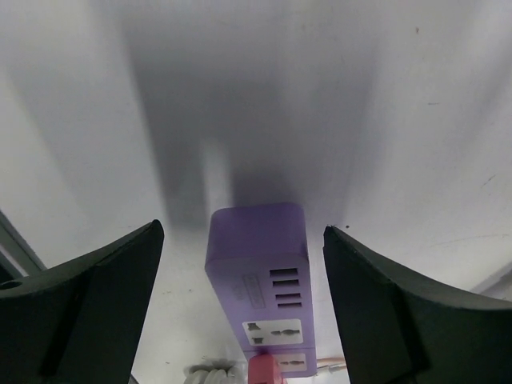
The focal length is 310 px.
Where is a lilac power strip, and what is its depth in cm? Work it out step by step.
Location: (257, 267)
Edges: (217, 297), (310, 288)
Span in the image = √((310 − 217)² + (297 − 288)²) = 93 px
Physical span ≈ 4.5 cm
Distance from the camera = focal length × physical span ÷ span in the image = 310 × 4.5 ÷ 93 = 15.0 cm
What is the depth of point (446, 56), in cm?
10.7
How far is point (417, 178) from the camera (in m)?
0.144
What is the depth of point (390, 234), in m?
0.171
